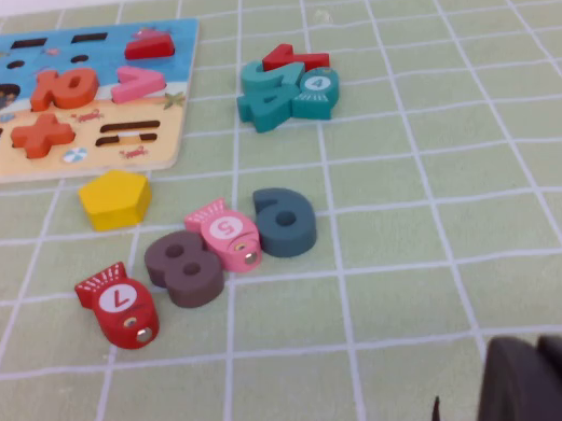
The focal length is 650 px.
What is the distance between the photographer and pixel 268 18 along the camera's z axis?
1.534 feet

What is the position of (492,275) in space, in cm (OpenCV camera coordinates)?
(9.0, 2.8, 28.3)

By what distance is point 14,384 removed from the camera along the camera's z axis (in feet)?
0.851

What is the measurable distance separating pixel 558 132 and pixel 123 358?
0.248 metres

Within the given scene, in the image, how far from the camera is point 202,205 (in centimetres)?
32.8

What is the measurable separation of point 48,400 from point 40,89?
21.0 centimetres

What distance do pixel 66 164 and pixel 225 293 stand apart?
0.130m

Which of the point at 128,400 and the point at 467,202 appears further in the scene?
the point at 467,202

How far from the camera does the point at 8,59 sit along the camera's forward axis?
44.4 centimetres

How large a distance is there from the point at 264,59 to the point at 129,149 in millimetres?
104

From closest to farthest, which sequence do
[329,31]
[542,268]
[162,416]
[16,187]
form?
[162,416] < [542,268] < [16,187] < [329,31]

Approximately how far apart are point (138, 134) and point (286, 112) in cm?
8.5

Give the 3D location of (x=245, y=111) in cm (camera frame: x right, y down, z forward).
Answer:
(-2.0, -5.7, 37.3)

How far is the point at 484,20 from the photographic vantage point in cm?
44.1

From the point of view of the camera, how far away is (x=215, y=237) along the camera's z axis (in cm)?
29.3

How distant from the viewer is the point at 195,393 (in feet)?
0.822

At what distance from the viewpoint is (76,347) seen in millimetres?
270

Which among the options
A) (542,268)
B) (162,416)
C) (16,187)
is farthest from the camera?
(16,187)

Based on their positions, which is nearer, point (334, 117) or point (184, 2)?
point (334, 117)

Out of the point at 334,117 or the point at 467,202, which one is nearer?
the point at 467,202

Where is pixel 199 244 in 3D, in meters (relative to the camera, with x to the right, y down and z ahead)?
(-0.037, 0.016, 0.291)

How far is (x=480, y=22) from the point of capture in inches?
17.32

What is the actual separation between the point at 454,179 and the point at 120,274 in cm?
16.9
